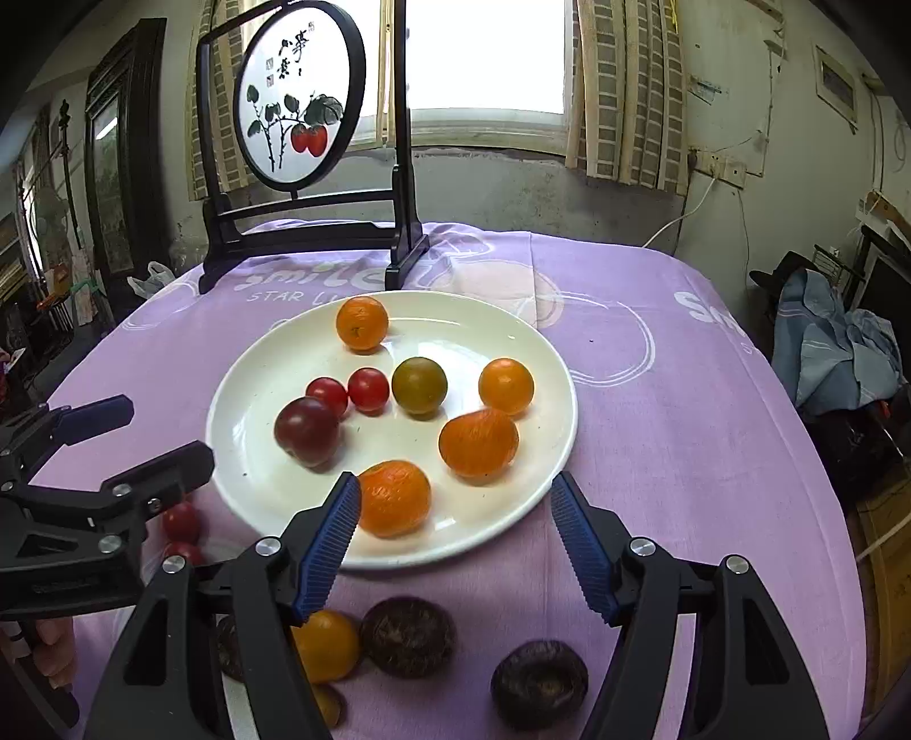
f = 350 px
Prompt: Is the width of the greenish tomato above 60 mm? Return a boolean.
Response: false

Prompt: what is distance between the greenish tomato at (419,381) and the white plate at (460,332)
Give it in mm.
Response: roughly 94 mm

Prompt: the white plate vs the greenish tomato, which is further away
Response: the white plate

